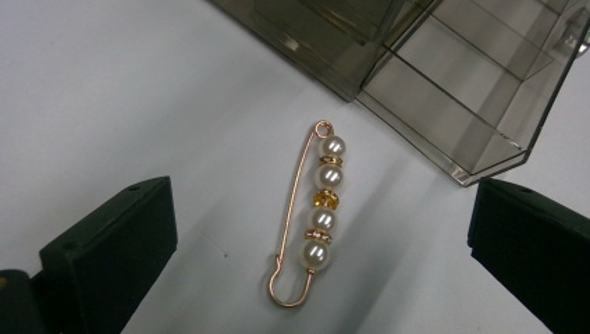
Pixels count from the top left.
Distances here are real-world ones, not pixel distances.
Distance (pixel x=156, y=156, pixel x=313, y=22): 3.2in
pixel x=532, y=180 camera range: 5.6in
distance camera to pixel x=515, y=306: 4.7in
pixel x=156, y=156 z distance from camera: 4.8in
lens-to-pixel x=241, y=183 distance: 4.8in
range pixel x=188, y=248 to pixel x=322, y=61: 3.7in
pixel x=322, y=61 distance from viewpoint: 5.1in
